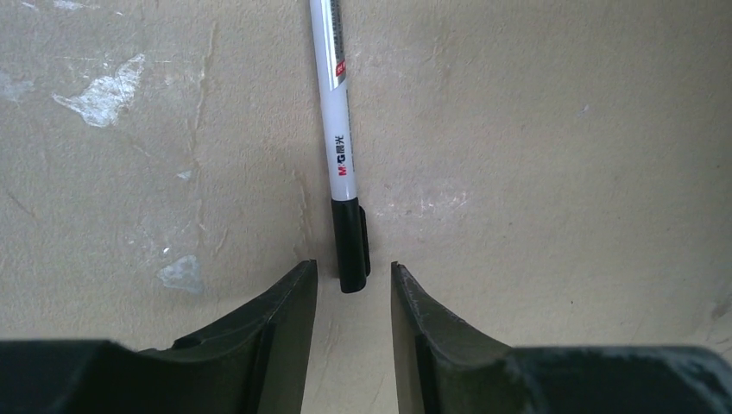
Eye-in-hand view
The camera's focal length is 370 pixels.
Check the photo: how much farther is pixel x=653, y=228 than pixel x=230, y=78? In inches, please. Return JSON. Answer: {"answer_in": 3.0}
What's the difference between how far pixel x=513, y=276 is and how far pixel x=99, y=115 is from the camera? In inches, please. Return JSON. Answer: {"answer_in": 2.7}
Please tell me the depth of pixel x=533, y=34 as seen from the camera. In inches, please. Return JSON. Answer: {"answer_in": 6.0}
Where along the depth axis is pixel x=575, y=84, counting from the camera? In inches, please. Return JSON. Answer: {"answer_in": 6.5}
How far would I have to move to get from pixel x=533, y=34 to pixel x=230, y=78 in a straight line? In inches, please. Return JSON. Answer: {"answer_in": 4.8}
Based on this photo, what's the distance between pixel x=513, y=276 and pixel x=575, y=84? In inches, please. Return JSON. Answer: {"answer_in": 3.8}
